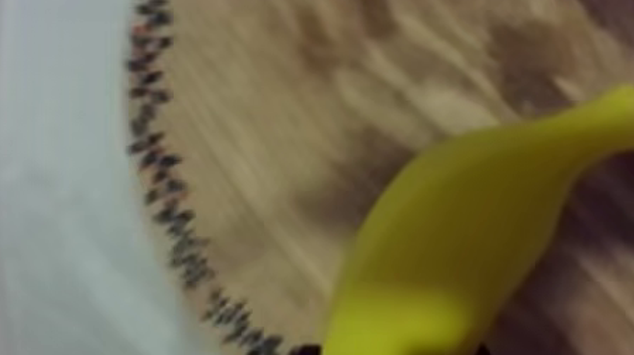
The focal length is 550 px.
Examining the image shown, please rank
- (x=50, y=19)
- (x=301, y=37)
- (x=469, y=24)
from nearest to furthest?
(x=469, y=24) < (x=301, y=37) < (x=50, y=19)

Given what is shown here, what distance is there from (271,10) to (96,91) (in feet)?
0.41

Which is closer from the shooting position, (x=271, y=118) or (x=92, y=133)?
(x=271, y=118)

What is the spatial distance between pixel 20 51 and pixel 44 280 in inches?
6.22

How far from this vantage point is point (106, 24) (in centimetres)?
27.3

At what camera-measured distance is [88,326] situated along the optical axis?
0.35 metres

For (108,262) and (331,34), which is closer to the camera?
(331,34)

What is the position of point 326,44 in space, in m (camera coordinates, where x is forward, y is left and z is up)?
(0.213, -0.003, 0.053)

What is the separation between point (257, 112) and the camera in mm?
237

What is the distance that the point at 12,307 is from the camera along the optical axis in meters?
0.33

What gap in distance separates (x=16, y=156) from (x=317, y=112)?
0.715 ft

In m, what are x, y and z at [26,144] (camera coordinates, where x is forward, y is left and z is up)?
(0.319, 0.190, 0.022)

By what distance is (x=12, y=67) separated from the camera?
301 mm

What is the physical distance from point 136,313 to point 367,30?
224mm

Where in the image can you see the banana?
(468,245)

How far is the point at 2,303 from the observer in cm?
32.7

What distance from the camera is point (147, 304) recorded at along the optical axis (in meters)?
0.31

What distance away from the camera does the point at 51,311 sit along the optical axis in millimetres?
358
